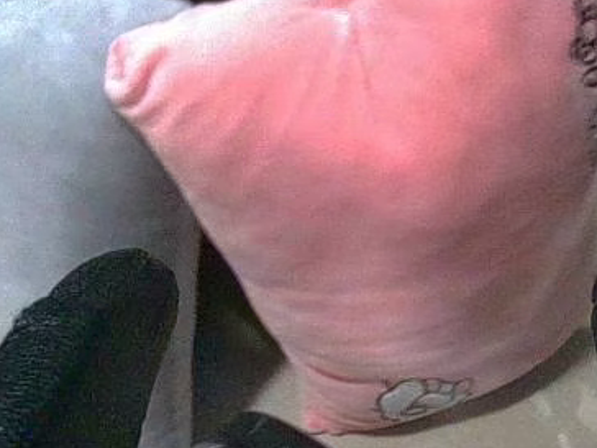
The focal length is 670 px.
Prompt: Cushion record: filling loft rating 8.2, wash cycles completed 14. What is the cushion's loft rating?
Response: 8.2

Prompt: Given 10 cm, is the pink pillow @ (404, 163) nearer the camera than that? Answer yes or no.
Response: No

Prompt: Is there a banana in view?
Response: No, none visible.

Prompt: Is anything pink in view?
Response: Yes, there is a large pink cushion.

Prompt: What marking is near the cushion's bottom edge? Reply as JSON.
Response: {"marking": "small pale cartoon-like figure with dark outlines"}

